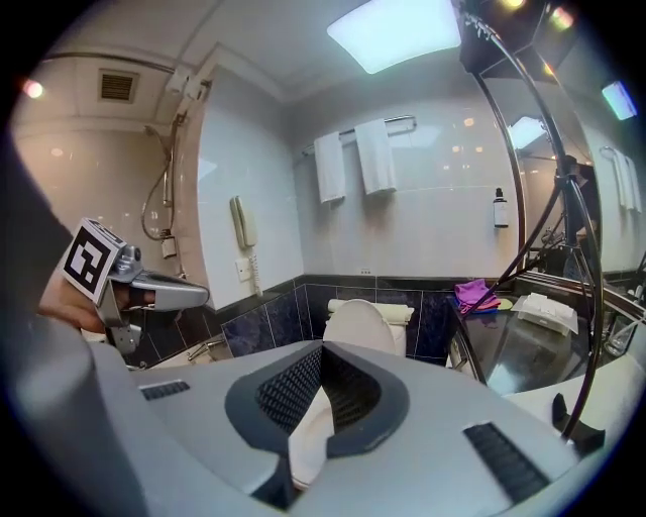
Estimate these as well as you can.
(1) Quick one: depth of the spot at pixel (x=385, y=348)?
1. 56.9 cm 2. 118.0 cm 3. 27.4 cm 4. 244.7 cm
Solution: 1
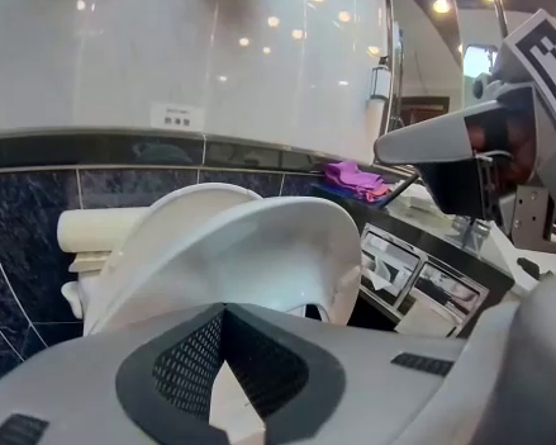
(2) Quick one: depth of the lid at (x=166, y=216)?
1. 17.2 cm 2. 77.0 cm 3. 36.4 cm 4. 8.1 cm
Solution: 1
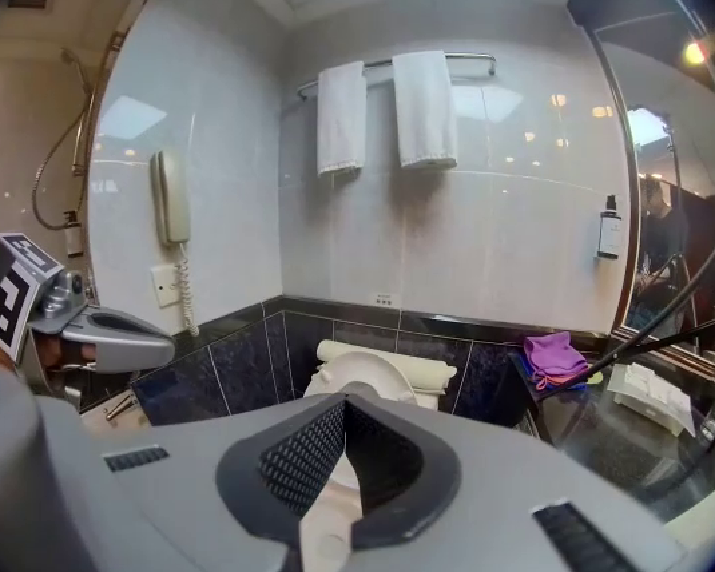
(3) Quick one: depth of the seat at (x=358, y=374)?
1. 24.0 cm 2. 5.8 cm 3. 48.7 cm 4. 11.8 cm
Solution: 3
